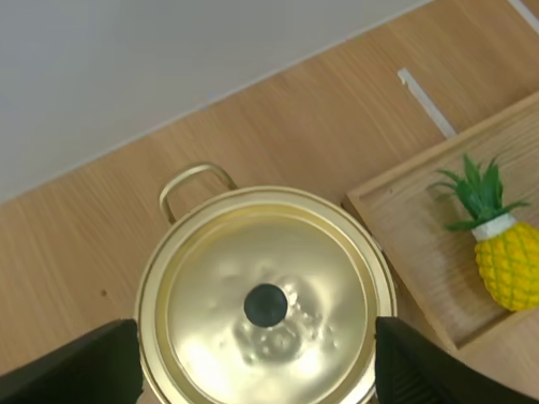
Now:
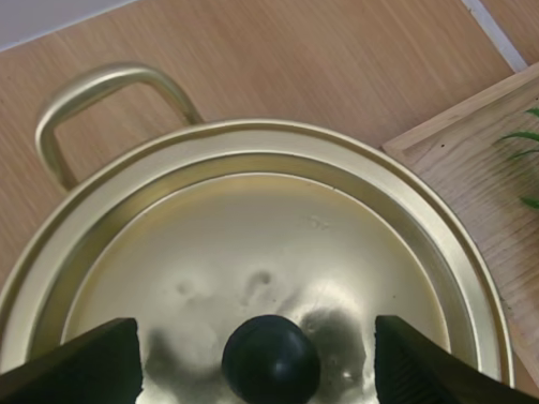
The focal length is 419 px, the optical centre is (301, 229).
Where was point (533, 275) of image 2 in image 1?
[450, 275]
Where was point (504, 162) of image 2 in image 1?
[433, 201]
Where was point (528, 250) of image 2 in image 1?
[447, 258]
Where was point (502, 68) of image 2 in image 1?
[438, 136]
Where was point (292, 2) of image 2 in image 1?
[295, 102]
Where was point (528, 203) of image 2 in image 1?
[447, 227]
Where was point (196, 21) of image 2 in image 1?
[236, 119]
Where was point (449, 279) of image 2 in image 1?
[366, 269]
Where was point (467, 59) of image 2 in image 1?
[413, 132]
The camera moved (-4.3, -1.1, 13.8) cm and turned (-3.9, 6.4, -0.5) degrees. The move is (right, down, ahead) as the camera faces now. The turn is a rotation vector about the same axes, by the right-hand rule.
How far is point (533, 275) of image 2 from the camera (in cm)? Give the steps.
In image 1: (450, 275)
Lens distortion: small
Without the rotation = (450, 275) rotated by (3.9, -6.4, 0.5) degrees = (398, 246)
Parallax in x = 398 − 533 = -135 px
Pixels from centre = 398 − 301 = 97 px
Depth = (focal length × move right − pixels from centre × move ahead) / parallax = (419 × (-4.3) − 97 × 13.8) / (-135) = (-1801.7 − 1338.6) / (-135) = -3140.3 / (-135) = 23.3 cm
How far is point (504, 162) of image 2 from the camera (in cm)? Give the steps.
In image 1: (433, 201)
Lens distortion: small
Without the rotation = (433, 201) rotated by (3.9, -6.4, 0.5) degrees = (384, 174)
Parallax in x = 384 − 504 = -120 px
Pixels from centre = 384 − 301 = 83 px
Depth = (focal length × move right − pixels from centre × move ahead) / parallax = (419 × (-4.3) − 83 × 13.8) / (-120) = (-1801.7 − 1145.4) / (-120) = -2947.1 / (-120) = 24.6 cm
